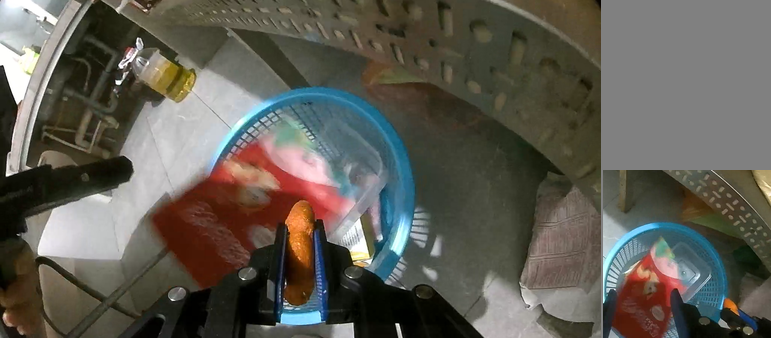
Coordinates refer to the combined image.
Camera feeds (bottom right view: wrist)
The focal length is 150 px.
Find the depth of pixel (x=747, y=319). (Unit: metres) Roughly 0.203 m
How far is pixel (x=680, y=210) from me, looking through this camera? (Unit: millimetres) Roughly 551 mm
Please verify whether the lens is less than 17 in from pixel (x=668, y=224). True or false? True
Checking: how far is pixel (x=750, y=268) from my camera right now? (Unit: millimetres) Roughly 606 mm
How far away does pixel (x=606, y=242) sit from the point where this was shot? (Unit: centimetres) Roughly 42.8 cm
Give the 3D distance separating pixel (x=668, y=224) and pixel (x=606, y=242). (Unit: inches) Roughly 10.2 in
